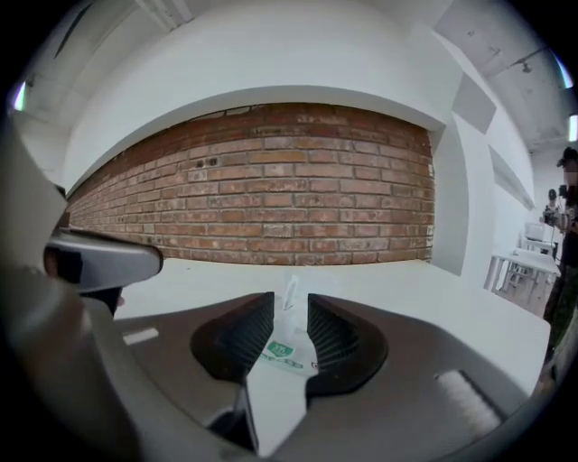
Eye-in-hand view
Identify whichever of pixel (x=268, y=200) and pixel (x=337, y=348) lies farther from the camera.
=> Pixel (x=268, y=200).
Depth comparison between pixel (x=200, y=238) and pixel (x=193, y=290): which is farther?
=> Pixel (x=200, y=238).
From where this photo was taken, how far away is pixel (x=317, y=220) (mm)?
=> Approx. 507 mm.
